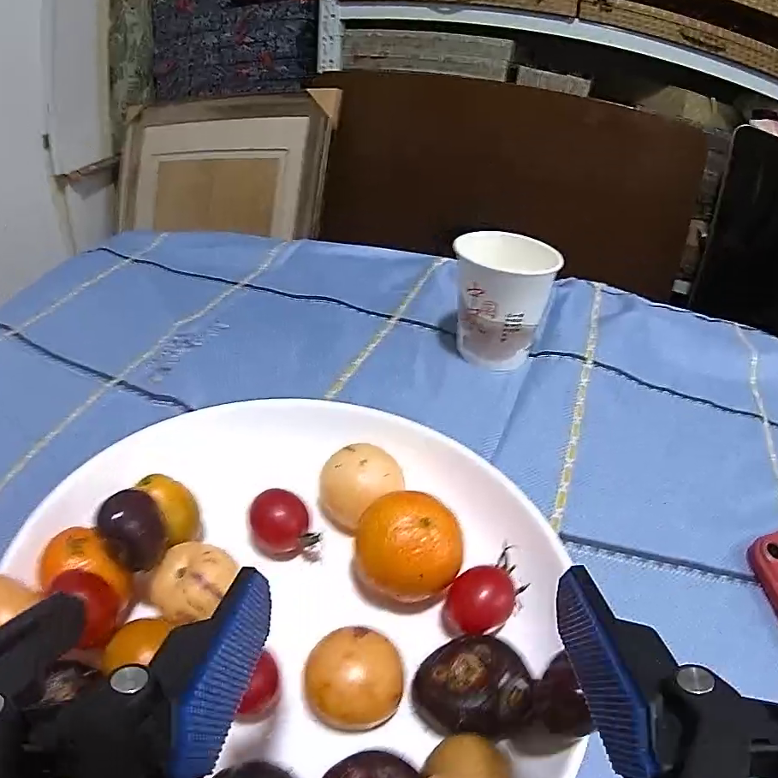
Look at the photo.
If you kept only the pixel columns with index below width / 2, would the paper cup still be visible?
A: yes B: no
B: no

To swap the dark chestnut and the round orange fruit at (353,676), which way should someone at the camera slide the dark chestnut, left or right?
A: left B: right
A: left

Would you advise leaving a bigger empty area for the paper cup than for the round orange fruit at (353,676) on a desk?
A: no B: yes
B: yes

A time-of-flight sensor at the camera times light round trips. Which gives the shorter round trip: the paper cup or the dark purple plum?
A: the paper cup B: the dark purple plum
B: the dark purple plum

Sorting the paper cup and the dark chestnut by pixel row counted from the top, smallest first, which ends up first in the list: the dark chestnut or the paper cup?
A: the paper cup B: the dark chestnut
A: the paper cup

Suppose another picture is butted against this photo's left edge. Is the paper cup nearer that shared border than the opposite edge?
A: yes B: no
B: no

